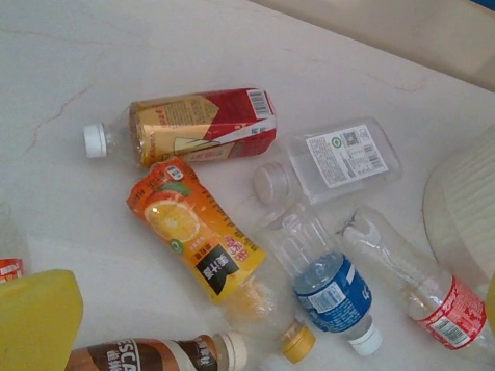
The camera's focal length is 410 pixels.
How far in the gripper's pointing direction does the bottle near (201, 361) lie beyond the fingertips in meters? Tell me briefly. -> 0.139 meters from the fingertips.
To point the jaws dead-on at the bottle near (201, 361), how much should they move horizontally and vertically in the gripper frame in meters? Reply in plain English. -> Needs 0.062 meters to the left and 0.221 meters down to point at the bottle near (201, 361).
